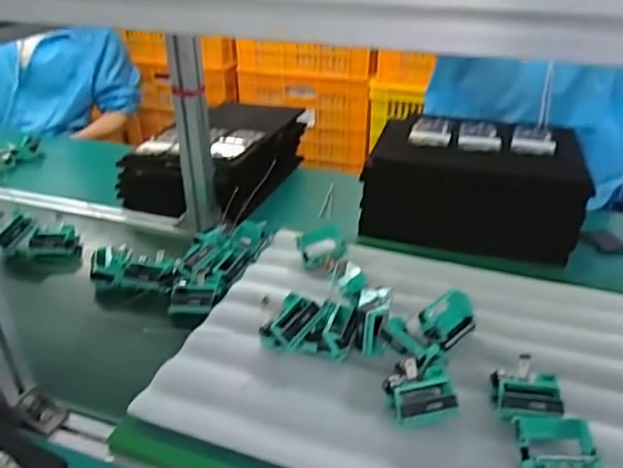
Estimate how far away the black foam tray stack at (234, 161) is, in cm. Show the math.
Edge pixels: (124, 155), (297, 166)
Real size ≈ 35.0 cm
Size in pixels = √((297 - 124)² + (166 - 155)²) = 173 px
Focal length ≈ 550 px
Depth = focal length · real size / size in pixels = 550 · 35.0 / 173 = 111.3 cm
